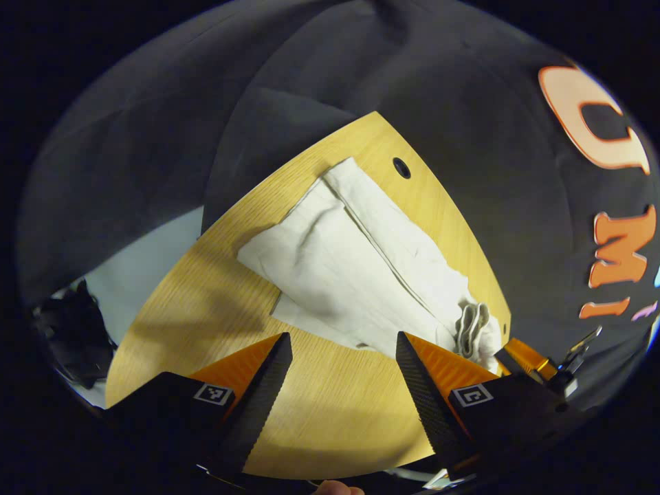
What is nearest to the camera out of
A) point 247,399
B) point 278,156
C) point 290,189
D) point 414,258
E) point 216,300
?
point 247,399

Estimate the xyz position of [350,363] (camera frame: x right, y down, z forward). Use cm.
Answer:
(2.2, 15.2, 22.1)

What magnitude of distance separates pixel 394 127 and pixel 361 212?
0.337 meters

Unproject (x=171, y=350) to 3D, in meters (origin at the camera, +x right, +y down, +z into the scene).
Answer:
(-0.130, 0.092, 0.125)

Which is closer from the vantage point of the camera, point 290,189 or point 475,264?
point 290,189

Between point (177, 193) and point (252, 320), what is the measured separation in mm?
542

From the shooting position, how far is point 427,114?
0.355 metres

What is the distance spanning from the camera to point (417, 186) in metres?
0.417

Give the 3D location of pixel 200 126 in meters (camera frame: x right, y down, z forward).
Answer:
(-0.261, -0.271, 0.318)

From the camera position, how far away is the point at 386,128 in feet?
1.354

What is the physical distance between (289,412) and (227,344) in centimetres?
11.1

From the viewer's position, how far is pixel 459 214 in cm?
52.3

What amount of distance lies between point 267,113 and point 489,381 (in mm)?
514

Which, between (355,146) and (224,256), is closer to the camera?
(224,256)

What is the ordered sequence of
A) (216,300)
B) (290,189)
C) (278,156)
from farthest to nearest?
(278,156) > (290,189) > (216,300)

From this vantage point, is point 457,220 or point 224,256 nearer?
point 224,256

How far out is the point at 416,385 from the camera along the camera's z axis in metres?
0.085

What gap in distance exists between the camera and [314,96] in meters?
0.345

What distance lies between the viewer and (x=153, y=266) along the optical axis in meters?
0.671

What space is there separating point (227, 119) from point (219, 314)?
416mm

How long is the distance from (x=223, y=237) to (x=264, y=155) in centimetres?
37.9

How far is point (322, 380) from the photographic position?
19.8 cm

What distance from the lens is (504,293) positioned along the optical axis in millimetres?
653
